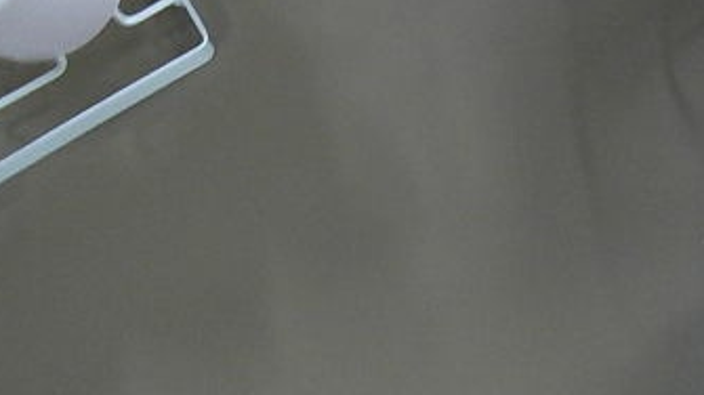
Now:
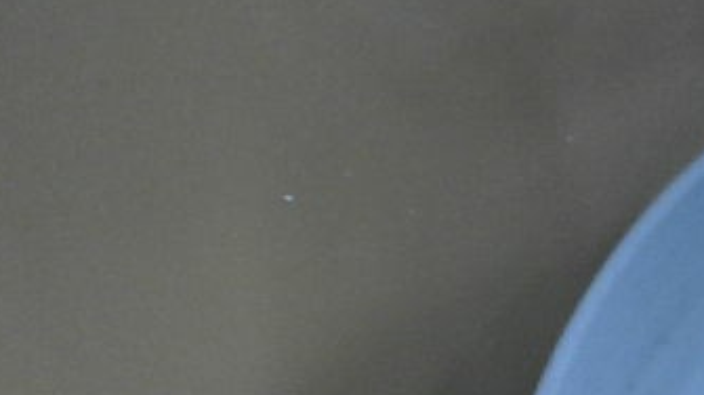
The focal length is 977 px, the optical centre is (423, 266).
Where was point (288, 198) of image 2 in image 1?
[703, 241]
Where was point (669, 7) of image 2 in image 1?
out of view
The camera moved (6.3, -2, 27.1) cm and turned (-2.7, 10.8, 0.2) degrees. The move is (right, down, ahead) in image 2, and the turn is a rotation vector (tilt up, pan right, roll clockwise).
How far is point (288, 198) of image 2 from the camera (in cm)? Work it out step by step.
In image 1: (703, 241)
Lens distortion: small
Without the rotation = (703, 241) rotated by (2.7, -10.8, -0.2) degrees = (512, 196)
Disparity in x = 512 - 288 = 224 px
Pixels from centre = 512 - 423 = 89 px
Depth = (focal length * move right - pixels from centre * move ahead) / disparity = (977 * 6.3 - 89 * 27.1) / 224 = (6155.1 - 2411.9) / 224 = 3743.2 / 224 = 16.7 cm
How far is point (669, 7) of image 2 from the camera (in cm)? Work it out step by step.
In image 1: out of view, so can't triangulate
Depth ≈ 18.7 cm
